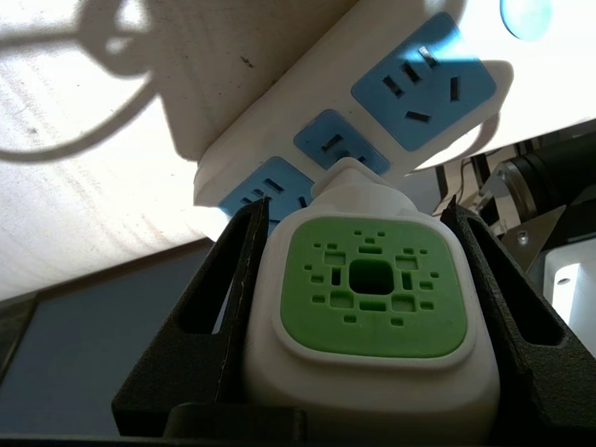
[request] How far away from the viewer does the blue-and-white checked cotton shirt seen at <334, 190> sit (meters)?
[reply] Not in this picture
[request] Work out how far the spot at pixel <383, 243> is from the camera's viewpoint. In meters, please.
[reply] 0.085 m
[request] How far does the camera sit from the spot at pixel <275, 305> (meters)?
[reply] 0.076 m
